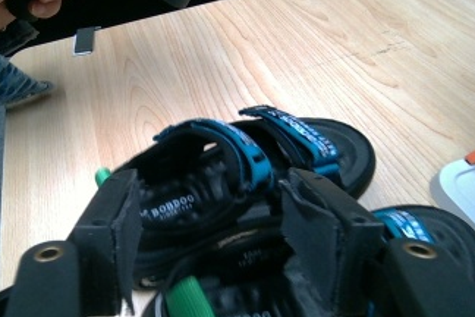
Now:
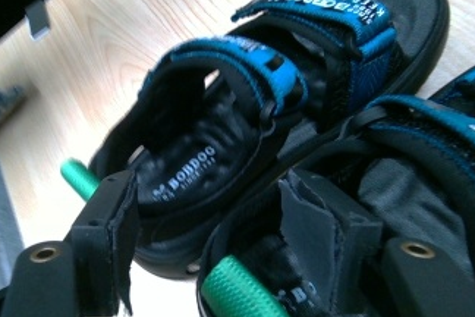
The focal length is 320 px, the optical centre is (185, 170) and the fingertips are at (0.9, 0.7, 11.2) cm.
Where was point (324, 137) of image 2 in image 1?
[274, 219]
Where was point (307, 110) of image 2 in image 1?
[268, 196]
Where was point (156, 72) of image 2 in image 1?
[176, 129]
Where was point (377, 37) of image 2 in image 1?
[326, 166]
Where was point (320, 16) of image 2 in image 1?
[296, 138]
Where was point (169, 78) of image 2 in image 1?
[183, 137]
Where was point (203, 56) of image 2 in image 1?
[214, 134]
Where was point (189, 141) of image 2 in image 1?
[177, 185]
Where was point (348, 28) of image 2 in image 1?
[310, 153]
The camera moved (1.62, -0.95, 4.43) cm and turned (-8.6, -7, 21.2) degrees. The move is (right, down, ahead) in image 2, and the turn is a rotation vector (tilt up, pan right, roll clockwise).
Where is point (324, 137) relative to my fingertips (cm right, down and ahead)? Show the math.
Match in image 1: (274, 219)
Lens distortion: small
Without the rotation = (274, 219) rotated by (8.6, 7, -21.2) degrees = (320, 129)
Parallax in y = 129 − 137 = -8 px, too small to triangulate
Depth by eye ≈ 13.9 cm
Right of the camera = (x − centre x) × depth / focal length = (324 − 185) × 13.9 / 320 = 6.0 cm
Down from the camera = (y − centre y) × depth / focal length = (137 − 170) × 13.9 / 320 = -1.4 cm
Offset = (right, down, depth) − fingertips = (6.0, -1.4, 13.9) − (0.9, 0.7, 11.2) = (5.1, -2.1, 2.7) cm
If I closed now, would that point be between the fingertips? no
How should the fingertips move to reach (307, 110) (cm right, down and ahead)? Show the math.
Match in image 1: (268, 196)
Lens distortion: small
Without the rotation = (268, 196) rotated by (8.6, 7, -21.2) degrees = (306, 108)
Parallax in y = 108 − 110 = -2 px, too small to triangulate
Depth by eye ≈ 14.4 cm
Right of the camera = (x − centre x) × depth / focal length = (307 − 185) × 14.4 / 320 = 5.5 cm
Down from the camera = (y − centre y) × depth / focal length = (110 − 170) × 14.4 / 320 = -2.7 cm
Offset = (right, down, depth) − fingertips = (5.5, -2.7, 14.4) − (0.9, 0.7, 11.2) = (4.6, -3.4, 3.2) cm
If I closed now, would that point be between the fingertips? no
